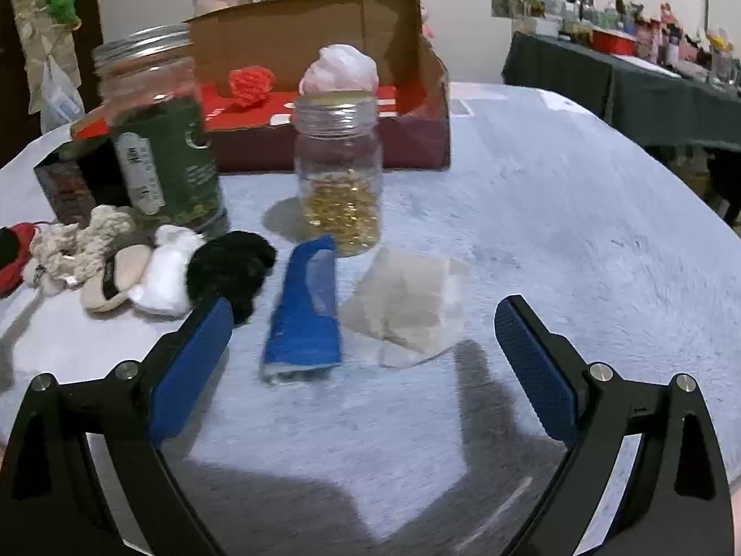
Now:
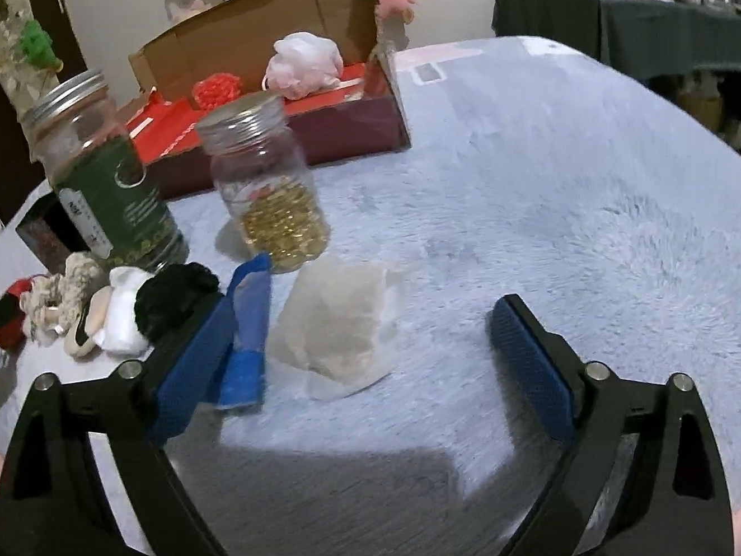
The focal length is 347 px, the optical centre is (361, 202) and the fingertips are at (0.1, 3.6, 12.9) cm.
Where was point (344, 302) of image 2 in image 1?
[420, 282]
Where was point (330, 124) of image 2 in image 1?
[390, 134]
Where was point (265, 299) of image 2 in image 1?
[331, 277]
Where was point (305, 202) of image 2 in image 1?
[372, 198]
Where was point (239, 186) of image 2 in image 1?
[315, 170]
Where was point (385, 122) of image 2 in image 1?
[435, 142]
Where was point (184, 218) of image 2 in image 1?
[226, 194]
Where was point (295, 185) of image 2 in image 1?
[367, 180]
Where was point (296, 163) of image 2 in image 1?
[373, 161]
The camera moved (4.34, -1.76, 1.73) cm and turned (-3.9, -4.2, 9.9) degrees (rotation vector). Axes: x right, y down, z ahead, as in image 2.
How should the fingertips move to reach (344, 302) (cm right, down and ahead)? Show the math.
In image 1: (420, 282)
Lens distortion: small
Without the rotation = (420, 282) rotated by (3.9, 4.2, -9.9) degrees = (457, 245)
Parallax in x = 457 - 344 = 113 px
Pixels from centre = 457 - 361 = 96 px
Depth = (focal length · move right - pixels from centre · move ahead) / parallax = (347 · 4.34 - 96 · 1.73) / 113 = (1505.98 - 166.08) / 113 = 1339.9 / 113 = 11.9 cm
Right of the camera ≈ -0.6 cm
Down from the camera ≈ 3.6 cm
Offset = (right, down, depth) - fingertips = (-0.6, 3.6, 11.9) - (0.1, 3.6, 12.9) = (-0.7, 0.0, -1.0) cm
Is that point where the fingertips would close? yes
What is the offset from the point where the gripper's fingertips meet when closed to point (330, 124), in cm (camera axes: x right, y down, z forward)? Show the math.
In image 1: (390, 134)
Lens distortion: small
Without the rotation = (390, 134) rotated by (3.9, 4.2, -9.9) degrees = (402, 102)
Parallax in x = 402 - 330 = 72 px
Pixels from centre = 402 - 361 = 41 px
Depth = (focal length · move right - pixels from centre · move ahead) / parallax = (347 · 4.34 - 41 · 1.73) / 72 = (1505.98 - 70.93) / 72 = 1435.05 / 72 = 19.9 cm
Right of the camera = (x - centre x) · depth / focal length = (330 - 361) · 19.9 / 347 = -1.8 cm
Down from the camera = (y - centre y) · depth / focal length = (124 - 202) · 19.9 / 347 = -4.5 cm
Offset = (right, down, depth) - fingertips = (-1.8, -4.5, 19.9) - (0.1, 3.6, 12.9) = (-1.9, -8.1, 7.0) cm
Is that point where the fingertips would close? no
